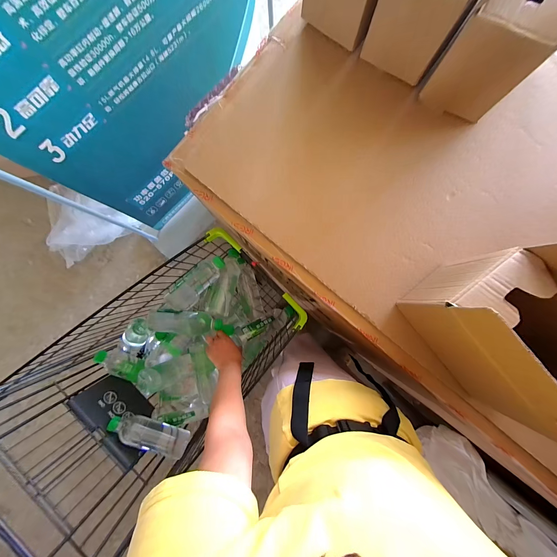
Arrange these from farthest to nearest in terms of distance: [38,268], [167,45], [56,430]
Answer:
[38,268], [167,45], [56,430]

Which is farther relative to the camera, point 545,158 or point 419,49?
point 545,158

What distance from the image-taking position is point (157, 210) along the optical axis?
108.1cm

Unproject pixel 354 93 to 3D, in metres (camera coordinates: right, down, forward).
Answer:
(0.159, -0.385, 0.510)

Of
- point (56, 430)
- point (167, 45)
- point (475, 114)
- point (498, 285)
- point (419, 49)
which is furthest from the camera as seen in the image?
point (167, 45)

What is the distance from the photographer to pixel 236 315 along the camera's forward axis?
0.721 metres

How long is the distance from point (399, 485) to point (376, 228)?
42.5cm

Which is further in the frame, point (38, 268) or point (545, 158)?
point (38, 268)

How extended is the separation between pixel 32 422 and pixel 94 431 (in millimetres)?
125

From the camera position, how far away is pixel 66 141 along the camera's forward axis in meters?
0.622

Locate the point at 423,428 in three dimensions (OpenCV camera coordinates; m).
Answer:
(0.498, 0.514, 0.841)

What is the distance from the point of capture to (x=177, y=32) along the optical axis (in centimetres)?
62.5

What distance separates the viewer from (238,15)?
0.706m

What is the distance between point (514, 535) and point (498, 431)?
0.579m

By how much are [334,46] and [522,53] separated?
0.321 meters

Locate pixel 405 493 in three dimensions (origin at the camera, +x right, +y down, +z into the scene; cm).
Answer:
(12.0, 20.4, 23.2)

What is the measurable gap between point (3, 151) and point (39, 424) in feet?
2.019

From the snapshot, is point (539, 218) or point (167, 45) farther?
point (167, 45)

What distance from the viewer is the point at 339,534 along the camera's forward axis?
0.609 feet

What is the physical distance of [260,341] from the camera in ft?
2.581

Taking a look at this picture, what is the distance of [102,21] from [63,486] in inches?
38.09

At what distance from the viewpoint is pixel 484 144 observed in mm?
502

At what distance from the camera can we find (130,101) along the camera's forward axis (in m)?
0.665
